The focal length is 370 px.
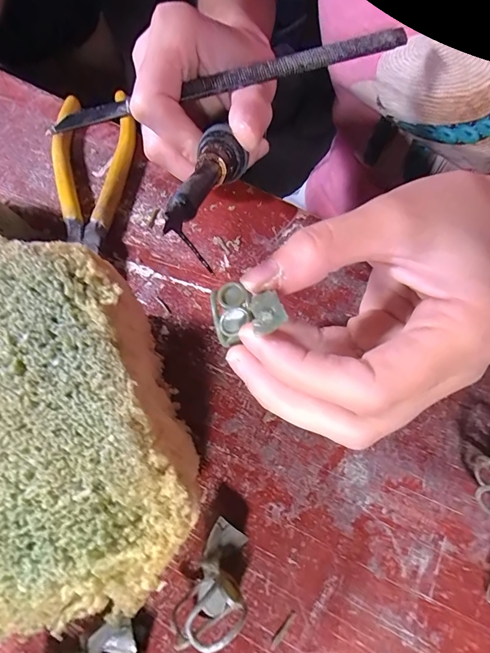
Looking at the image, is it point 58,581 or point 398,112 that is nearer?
point 58,581

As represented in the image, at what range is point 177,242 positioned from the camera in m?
0.195

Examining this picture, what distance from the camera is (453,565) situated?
0.421 ft

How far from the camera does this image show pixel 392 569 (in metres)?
0.129

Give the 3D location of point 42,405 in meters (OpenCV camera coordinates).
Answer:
(-0.058, 0.023, 0.107)

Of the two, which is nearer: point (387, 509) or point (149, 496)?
point (149, 496)

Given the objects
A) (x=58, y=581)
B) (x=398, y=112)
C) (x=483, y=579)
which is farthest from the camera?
(x=398, y=112)

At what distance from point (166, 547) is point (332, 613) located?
69 mm

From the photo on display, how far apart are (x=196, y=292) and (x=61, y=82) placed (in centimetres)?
48.4

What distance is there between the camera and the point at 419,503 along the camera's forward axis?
0.450 ft

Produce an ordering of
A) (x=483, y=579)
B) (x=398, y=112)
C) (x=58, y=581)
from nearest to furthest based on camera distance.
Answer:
1. (x=58, y=581)
2. (x=483, y=579)
3. (x=398, y=112)

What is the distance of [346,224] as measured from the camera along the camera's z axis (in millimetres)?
116

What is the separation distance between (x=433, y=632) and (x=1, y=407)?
0.153 meters

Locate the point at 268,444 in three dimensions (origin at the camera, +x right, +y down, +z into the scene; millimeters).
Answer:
(9, 48, 149)

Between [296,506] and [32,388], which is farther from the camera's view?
[296,506]

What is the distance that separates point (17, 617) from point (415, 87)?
10.51 inches

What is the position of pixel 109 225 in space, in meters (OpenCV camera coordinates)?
(-0.072, -0.054, 0.197)

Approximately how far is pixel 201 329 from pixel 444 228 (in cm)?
10.5

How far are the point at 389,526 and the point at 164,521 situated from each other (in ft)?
0.277

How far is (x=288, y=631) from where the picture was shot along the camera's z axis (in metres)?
0.123

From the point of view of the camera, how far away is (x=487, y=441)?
0.478 feet

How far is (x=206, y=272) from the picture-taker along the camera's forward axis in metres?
0.186

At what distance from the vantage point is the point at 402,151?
0.274 metres
